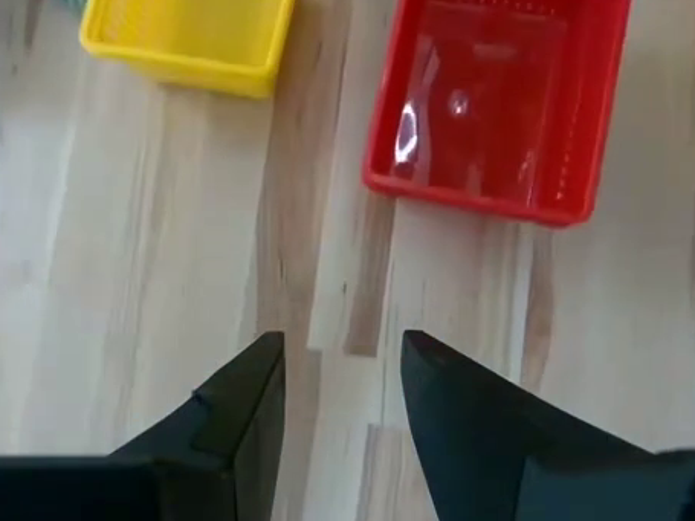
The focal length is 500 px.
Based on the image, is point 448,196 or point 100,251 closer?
point 448,196

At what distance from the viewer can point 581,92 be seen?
293 millimetres

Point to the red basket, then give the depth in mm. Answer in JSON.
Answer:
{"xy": [501, 97], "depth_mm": 333}

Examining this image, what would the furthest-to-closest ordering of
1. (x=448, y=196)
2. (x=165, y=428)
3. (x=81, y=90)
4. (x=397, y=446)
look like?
1. (x=81, y=90)
2. (x=397, y=446)
3. (x=448, y=196)
4. (x=165, y=428)

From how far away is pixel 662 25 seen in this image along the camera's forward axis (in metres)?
0.344

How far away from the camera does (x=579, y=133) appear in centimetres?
28.1

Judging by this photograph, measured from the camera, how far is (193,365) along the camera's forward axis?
0.311 metres

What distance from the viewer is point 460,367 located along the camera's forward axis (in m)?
0.088

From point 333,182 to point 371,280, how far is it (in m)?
0.069

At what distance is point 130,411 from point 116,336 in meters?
0.049

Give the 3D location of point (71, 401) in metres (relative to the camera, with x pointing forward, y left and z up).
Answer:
(0.307, 0.181, -0.092)

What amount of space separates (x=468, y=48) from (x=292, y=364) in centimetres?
23.8

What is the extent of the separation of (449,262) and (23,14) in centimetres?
35.0

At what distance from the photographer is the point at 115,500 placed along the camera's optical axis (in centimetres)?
3.4

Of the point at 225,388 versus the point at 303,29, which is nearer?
the point at 225,388

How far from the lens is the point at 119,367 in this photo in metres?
0.310

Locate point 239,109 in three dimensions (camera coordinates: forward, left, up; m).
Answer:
(0.333, 0.074, 0.103)

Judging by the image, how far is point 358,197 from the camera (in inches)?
12.86
